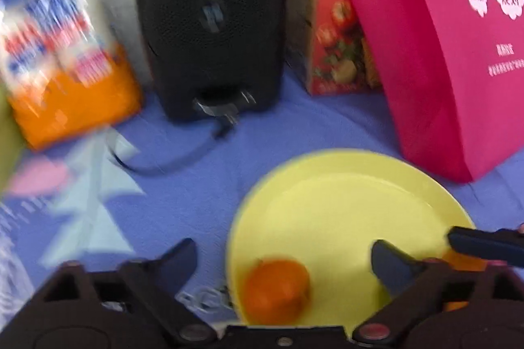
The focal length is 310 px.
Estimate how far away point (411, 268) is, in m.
0.101
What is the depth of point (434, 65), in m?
0.199
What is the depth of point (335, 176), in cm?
24.2
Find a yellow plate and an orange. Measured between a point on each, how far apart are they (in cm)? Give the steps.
Yellow plate: pixel (354, 194), depth ≈ 23.6 cm
Orange: pixel (276, 290), depth ≈ 15.5 cm
Gap in the image plane ≈ 7.5 cm
Depth gap = 23.6 − 15.5 = 8.1 cm
Straight-line distance = √(gap in the image plane² + depth gap²) = √(7.5² + 8.1²) = 11.0 cm
